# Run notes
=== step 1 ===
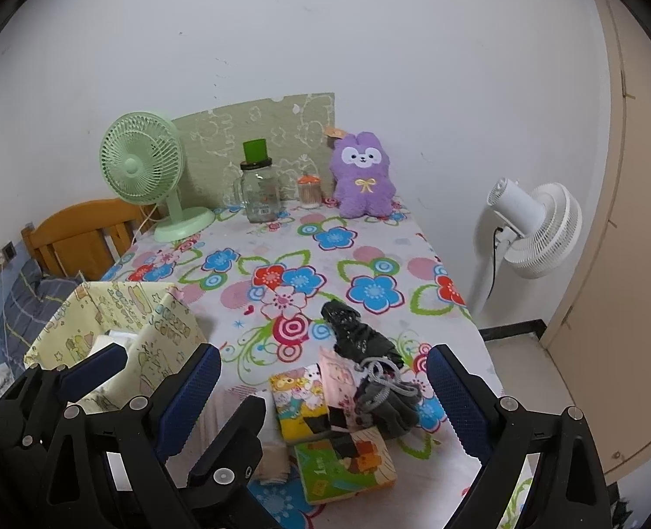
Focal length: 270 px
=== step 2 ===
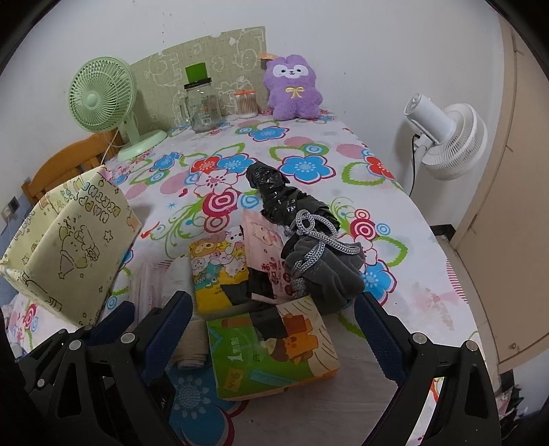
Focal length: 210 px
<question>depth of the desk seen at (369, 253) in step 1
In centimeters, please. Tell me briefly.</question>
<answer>Approximately 45.5 cm.</answer>
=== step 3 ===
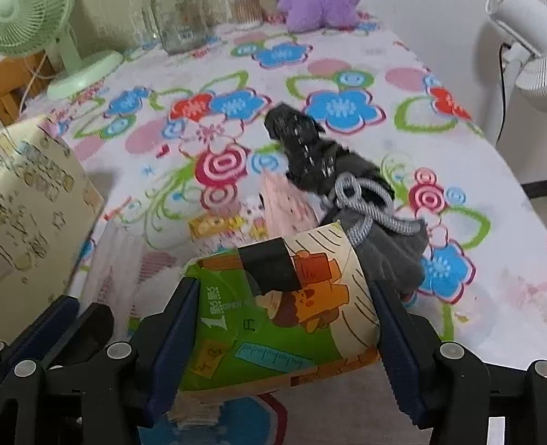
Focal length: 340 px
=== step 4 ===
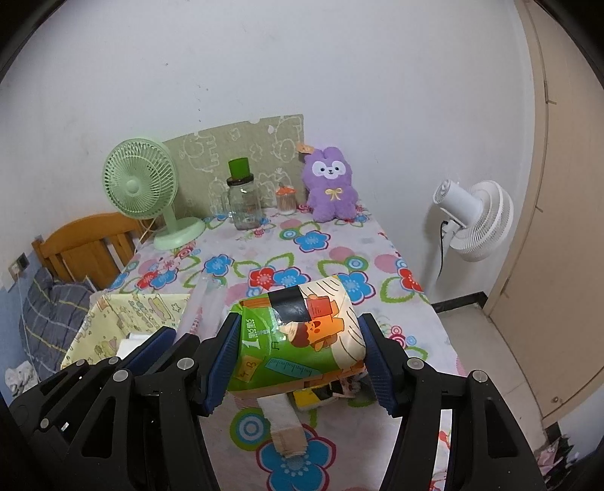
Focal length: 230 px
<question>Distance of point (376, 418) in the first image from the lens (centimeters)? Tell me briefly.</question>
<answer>Looks like 19.7 cm.</answer>
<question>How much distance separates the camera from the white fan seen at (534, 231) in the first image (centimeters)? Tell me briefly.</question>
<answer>53.2 cm, roughly.</answer>
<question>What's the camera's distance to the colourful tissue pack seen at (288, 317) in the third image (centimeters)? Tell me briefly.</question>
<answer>Estimated at 11.0 cm.</answer>
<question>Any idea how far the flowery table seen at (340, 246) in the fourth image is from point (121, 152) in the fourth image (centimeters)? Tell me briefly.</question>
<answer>About 55.7 cm, straight-line.</answer>
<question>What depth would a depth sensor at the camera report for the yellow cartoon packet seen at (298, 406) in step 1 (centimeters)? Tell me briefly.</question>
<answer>The depth is 21.1 cm.</answer>
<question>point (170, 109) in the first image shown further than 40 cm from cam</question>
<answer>Yes</answer>
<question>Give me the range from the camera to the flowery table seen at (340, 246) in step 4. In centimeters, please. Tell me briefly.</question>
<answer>I'd say 50.2 cm.</answer>
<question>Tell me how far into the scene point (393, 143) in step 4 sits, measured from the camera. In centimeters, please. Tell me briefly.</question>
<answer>Point (393, 143) in step 4 sits about 62.7 cm away.</answer>
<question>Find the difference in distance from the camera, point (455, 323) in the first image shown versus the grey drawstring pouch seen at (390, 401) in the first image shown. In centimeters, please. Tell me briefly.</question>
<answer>Looks like 10.9 cm.</answer>
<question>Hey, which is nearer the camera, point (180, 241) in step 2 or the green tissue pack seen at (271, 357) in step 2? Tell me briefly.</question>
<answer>It's the green tissue pack seen at (271, 357) in step 2.</answer>
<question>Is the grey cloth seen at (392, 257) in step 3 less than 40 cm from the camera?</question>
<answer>Yes</answer>
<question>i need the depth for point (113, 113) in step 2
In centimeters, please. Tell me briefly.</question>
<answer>It's about 33.7 cm away.</answer>
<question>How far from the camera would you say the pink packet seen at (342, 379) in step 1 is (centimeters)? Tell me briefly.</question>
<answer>Its depth is about 23.8 cm.</answer>
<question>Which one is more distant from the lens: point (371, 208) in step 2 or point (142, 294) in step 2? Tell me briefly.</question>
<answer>Probably point (371, 208) in step 2.</answer>
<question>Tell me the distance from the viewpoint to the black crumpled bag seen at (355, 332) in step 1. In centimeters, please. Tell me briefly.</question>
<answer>Looks like 27.5 cm.</answer>
